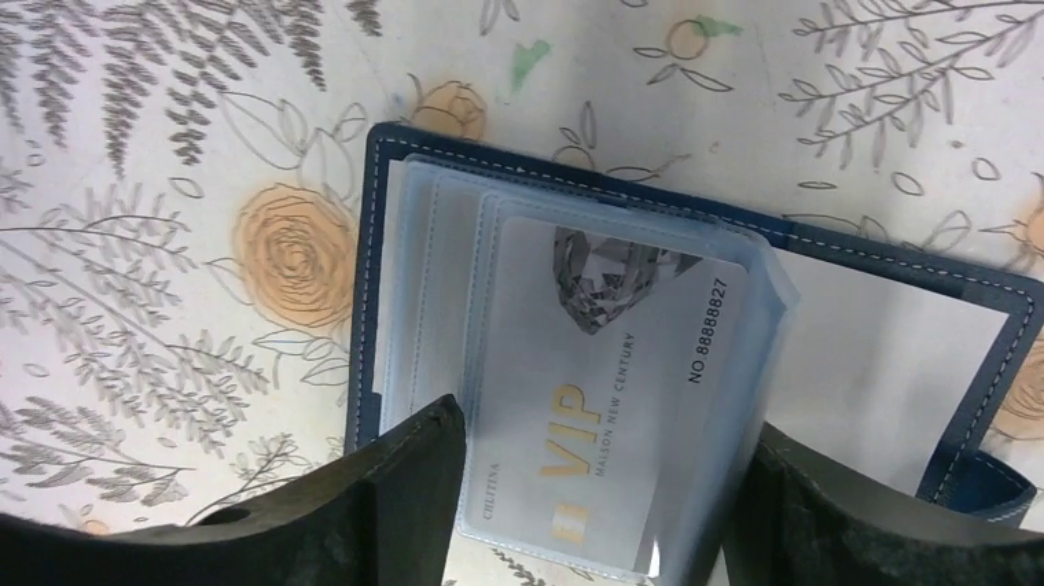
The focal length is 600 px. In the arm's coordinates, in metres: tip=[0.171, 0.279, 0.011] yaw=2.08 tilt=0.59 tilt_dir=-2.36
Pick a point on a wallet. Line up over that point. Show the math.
Wallet: at (883, 404)
Going straight down, the gripper lands at: (584, 409)
Offset right in the picture ≈ 0.072 m
Offset up in the picture ≈ 0.002 m
Picture right, in the arm's axes = (cos(yaw), sin(yaw)) = (cos(2.08), sin(2.08)) = (-0.487, 0.873)
Picture up, in the arm's axes = (-sin(yaw), cos(yaw)) = (-0.873, -0.487)
Move = offset right · picture right + offset up · picture up = 0.072 · (-0.487, 0.873) + 0.002 · (-0.873, -0.487) = (-0.037, 0.062) m
New position = tip + move = (0.171, 0.279) + (-0.037, 0.062) = (0.134, 0.341) m
Length of the move = √((-0.037)² + 0.062²) = 0.072 m
Lined up before moving (within 0.02 m)? 0.072 ≥ 0.02, so no
